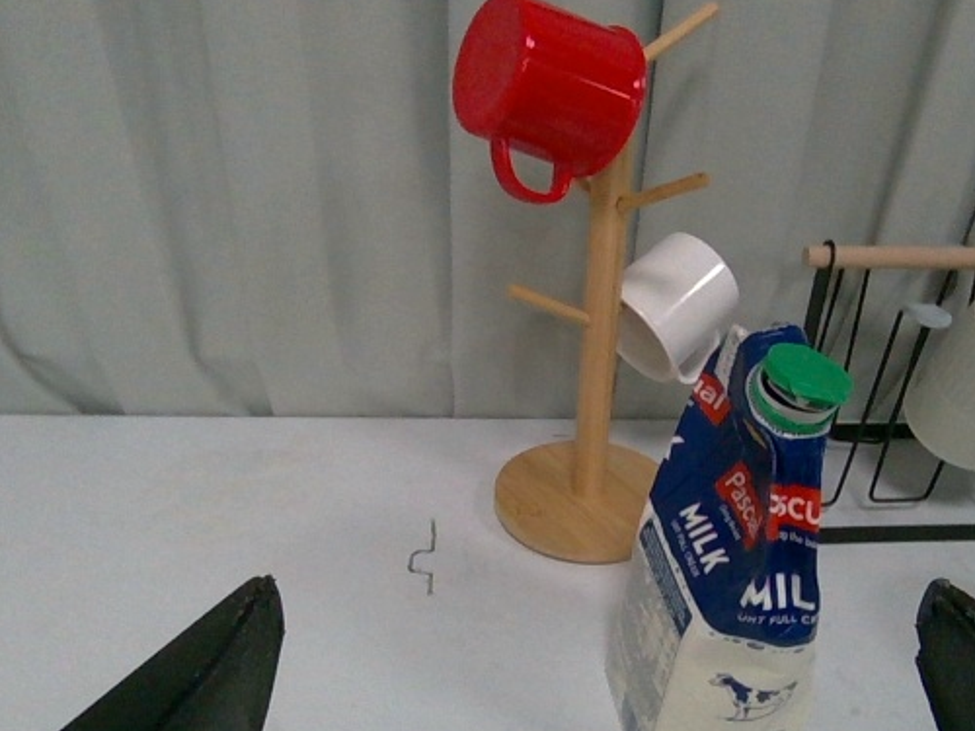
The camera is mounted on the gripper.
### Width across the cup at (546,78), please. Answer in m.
It measures about 0.09 m.

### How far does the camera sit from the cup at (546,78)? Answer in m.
I'd estimate 0.34 m.

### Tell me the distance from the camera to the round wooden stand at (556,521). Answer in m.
About 0.51 m from the camera.

